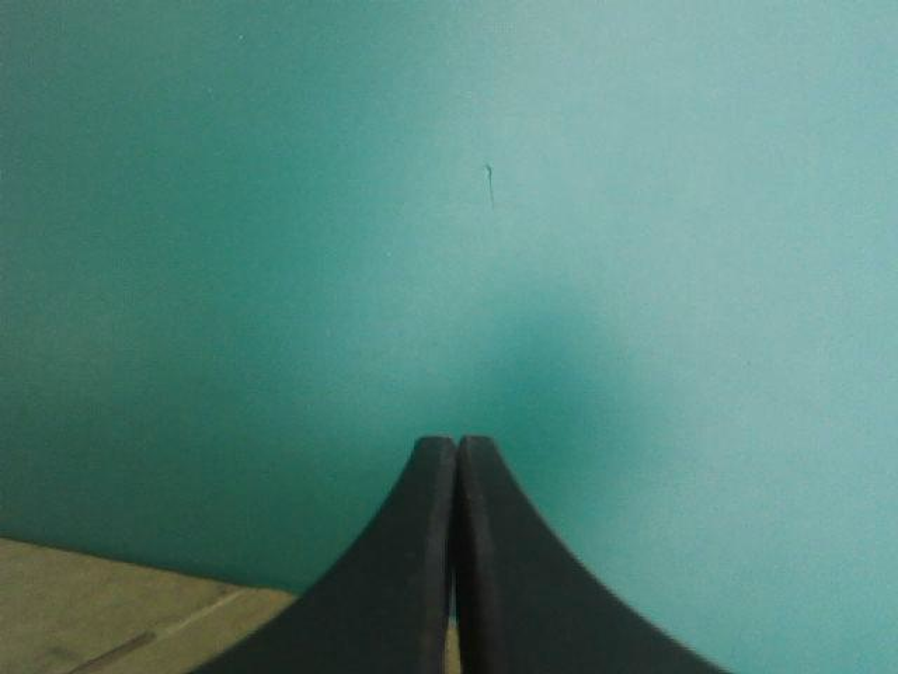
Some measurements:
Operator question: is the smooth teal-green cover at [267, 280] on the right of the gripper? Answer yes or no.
no
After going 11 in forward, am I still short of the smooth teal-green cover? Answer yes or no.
no
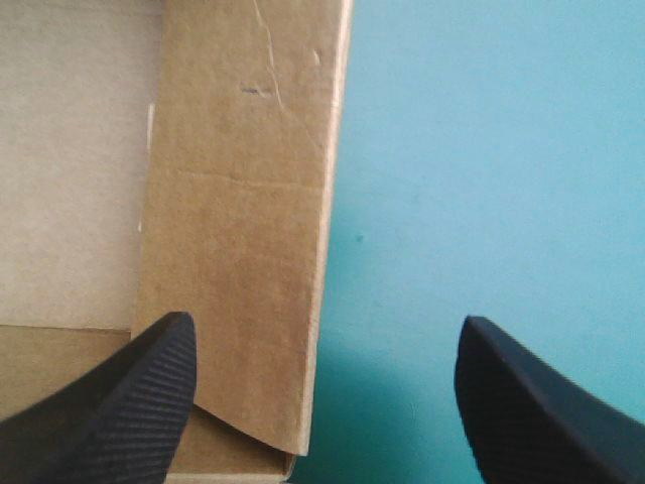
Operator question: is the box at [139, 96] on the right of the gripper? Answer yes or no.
no
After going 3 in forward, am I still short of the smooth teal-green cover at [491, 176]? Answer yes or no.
yes
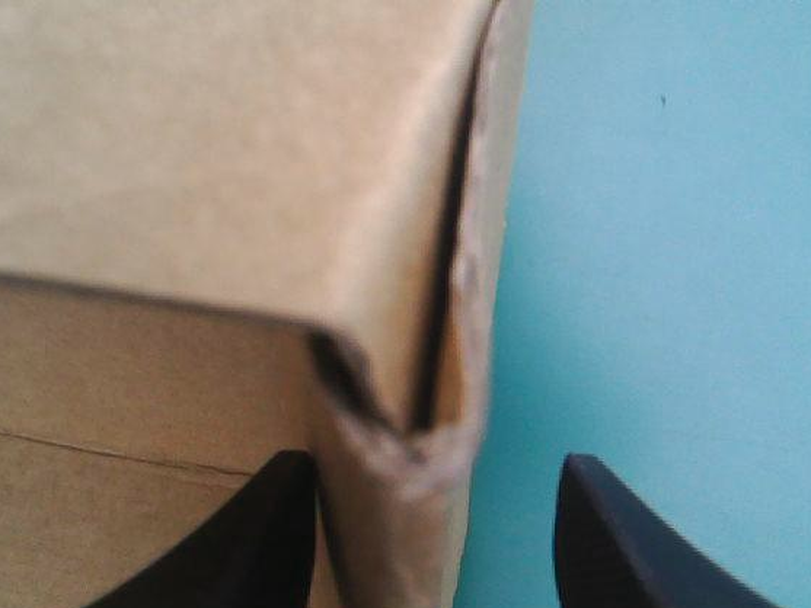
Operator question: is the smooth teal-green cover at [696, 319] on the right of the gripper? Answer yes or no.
yes
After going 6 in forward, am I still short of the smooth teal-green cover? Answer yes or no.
no
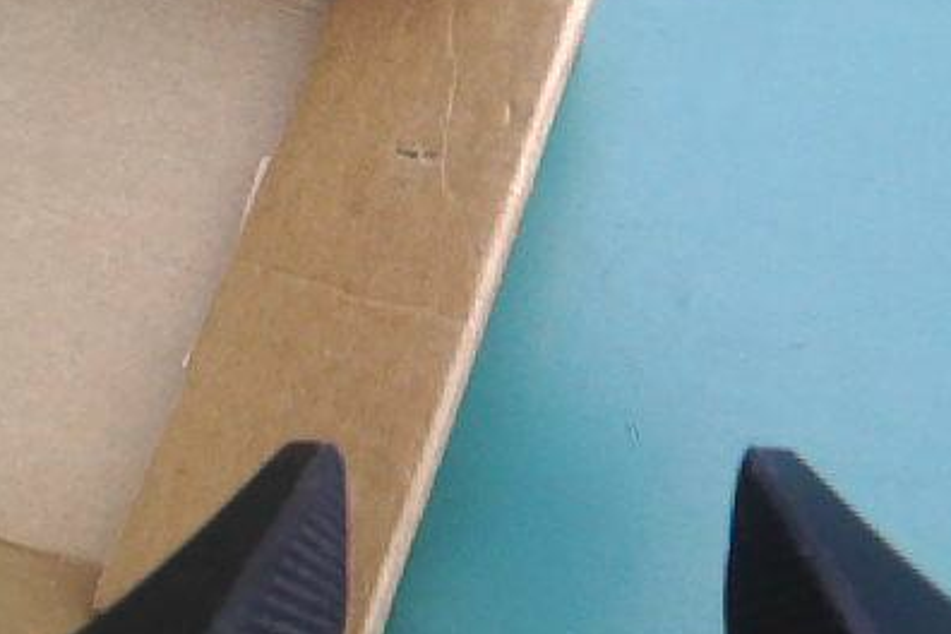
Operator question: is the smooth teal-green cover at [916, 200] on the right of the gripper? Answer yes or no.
yes
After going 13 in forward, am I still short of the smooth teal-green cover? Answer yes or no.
no
